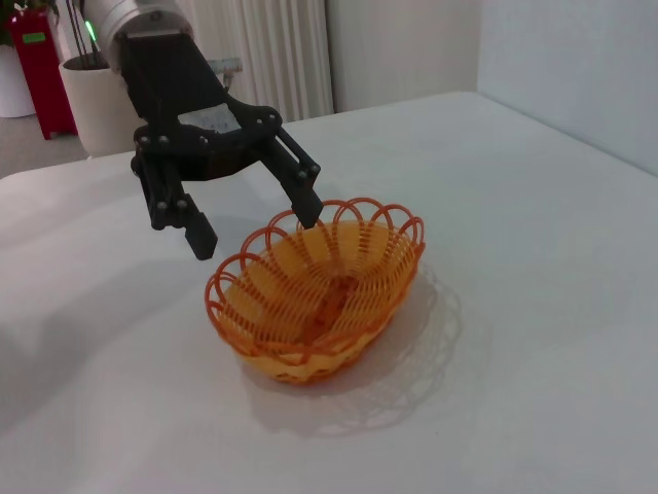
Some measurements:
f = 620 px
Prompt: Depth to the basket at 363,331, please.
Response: 34.5cm.

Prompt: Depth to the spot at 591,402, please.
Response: 32.7cm.

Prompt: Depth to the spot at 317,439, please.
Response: 32.0cm.

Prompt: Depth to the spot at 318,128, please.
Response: 74.9cm.

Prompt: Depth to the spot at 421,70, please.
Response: 124.3cm.

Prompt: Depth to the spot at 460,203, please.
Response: 54.2cm.

